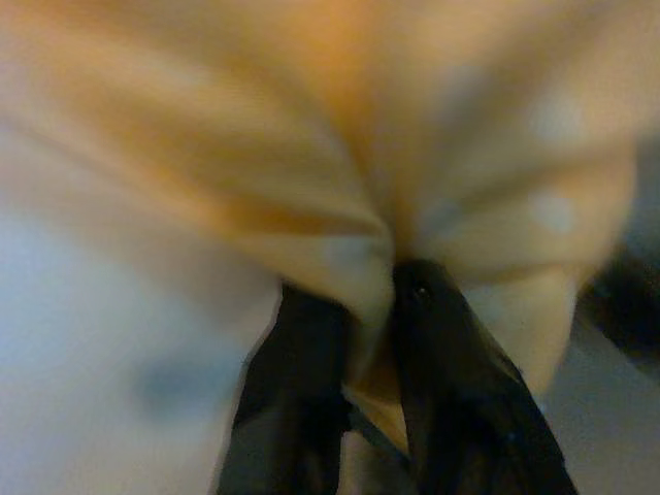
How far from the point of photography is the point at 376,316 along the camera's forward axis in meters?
0.070
